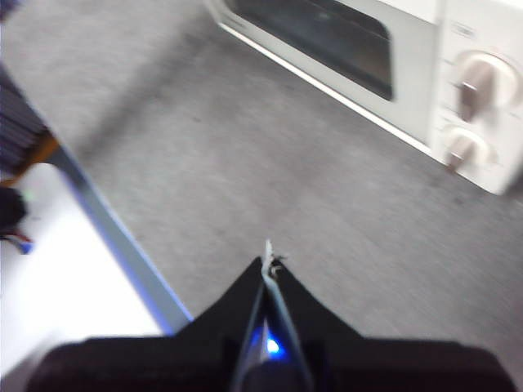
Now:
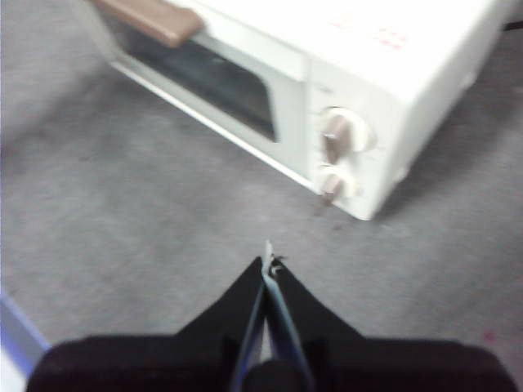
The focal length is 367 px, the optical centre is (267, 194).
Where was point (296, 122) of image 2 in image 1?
[421, 74]
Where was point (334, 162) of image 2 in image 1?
[468, 120]
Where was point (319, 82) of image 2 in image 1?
[459, 23]
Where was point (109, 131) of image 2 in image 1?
[219, 93]
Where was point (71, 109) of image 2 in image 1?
[186, 72]
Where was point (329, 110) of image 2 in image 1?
[467, 56]
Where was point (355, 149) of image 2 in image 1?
[498, 103]
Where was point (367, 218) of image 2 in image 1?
[498, 192]
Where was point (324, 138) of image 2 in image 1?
[459, 90]
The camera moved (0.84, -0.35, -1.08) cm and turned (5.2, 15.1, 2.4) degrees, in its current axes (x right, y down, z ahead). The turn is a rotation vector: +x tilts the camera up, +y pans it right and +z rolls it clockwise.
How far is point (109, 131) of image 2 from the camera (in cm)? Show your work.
Same point in image 1: (219, 93)
Lens distortion: small
Without the rotation = (219, 93) rotated by (-5.2, -15.1, -2.4) degrees = (113, 126)
Shift in y = 126 - 131 = -5 px, too small to triangulate
Depth by eye ≈ 44.6 cm
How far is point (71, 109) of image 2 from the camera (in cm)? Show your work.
Same point in image 1: (186, 72)
Lens distortion: small
Without the rotation = (186, 72) rotated by (-5.2, -15.1, -2.4) degrees = (74, 104)
Shift in y = 104 - 109 = -5 px, too small to triangulate
Depth by eye ≈ 46.6 cm
